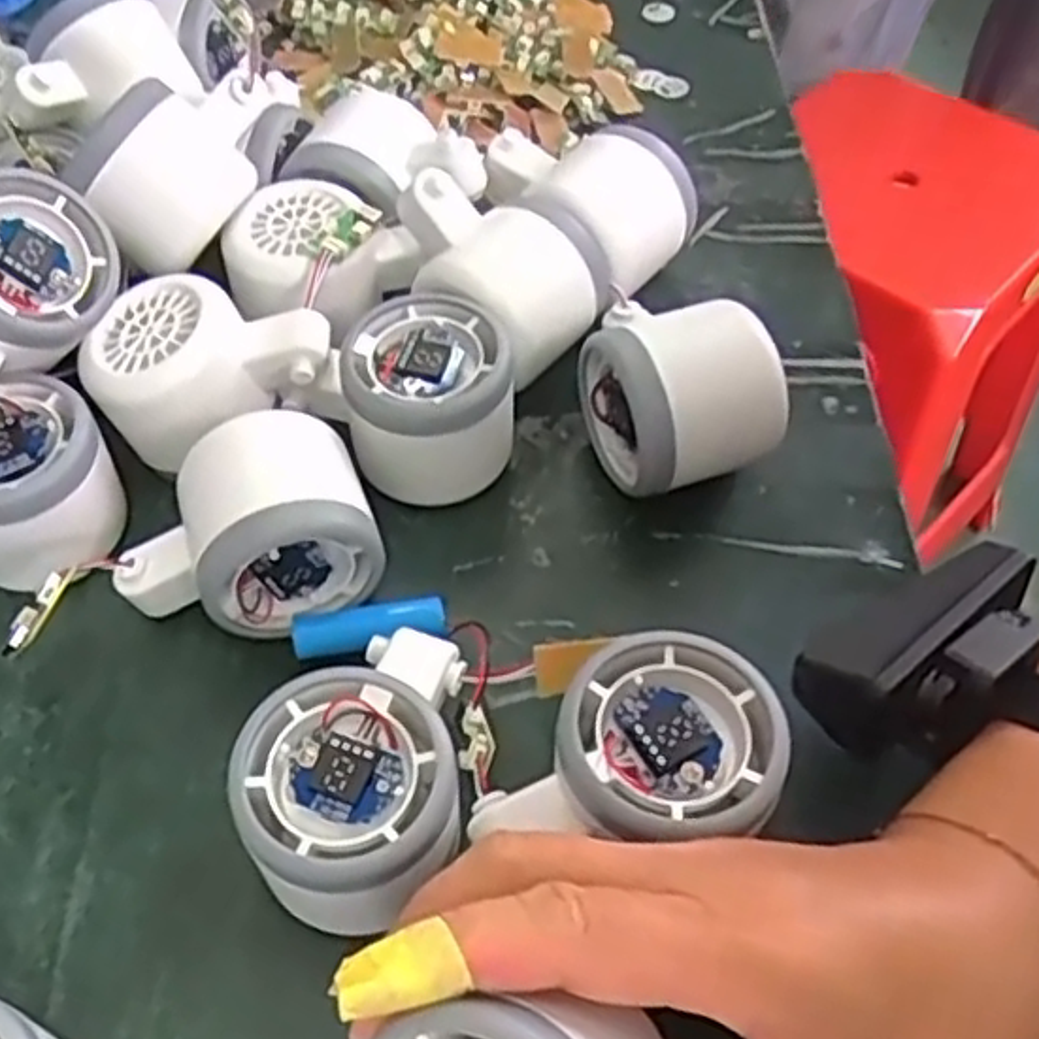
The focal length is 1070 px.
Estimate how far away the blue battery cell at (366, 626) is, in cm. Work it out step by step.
Edges: (291, 642), (446, 613)
True span ≈ 5.1 cm
Apparent span = √((446 − 291)² + (642 − 613)²) = 158 px
Depth = focal length × true span / apparent span = 1070 × 5.1 / 158 = 34.5 cm
